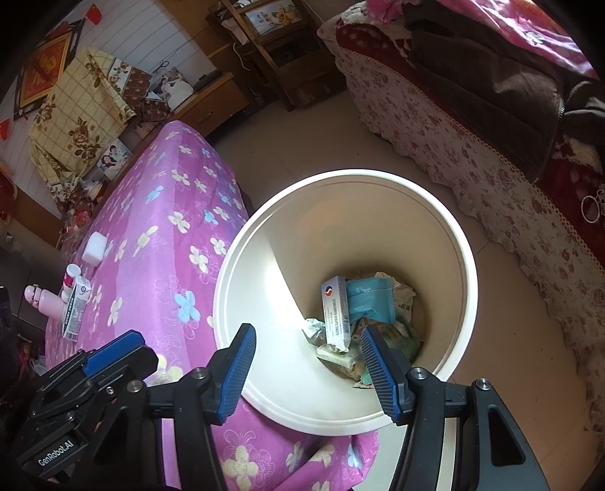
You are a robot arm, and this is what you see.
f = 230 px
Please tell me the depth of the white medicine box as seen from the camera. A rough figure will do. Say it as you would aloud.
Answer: thirty-seven centimetres
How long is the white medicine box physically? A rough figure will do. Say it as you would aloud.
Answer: twelve centimetres
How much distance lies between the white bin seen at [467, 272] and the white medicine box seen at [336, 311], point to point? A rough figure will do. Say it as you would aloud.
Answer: twenty-four centimetres
